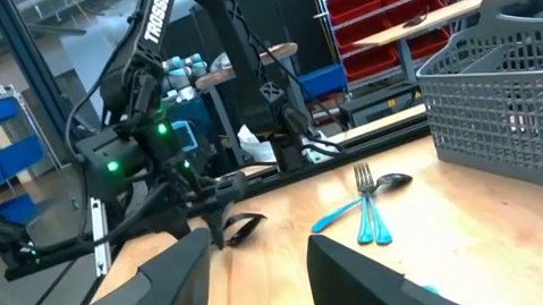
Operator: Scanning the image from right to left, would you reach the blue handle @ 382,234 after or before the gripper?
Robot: before
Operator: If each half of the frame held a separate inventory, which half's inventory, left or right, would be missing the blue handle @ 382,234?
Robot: left
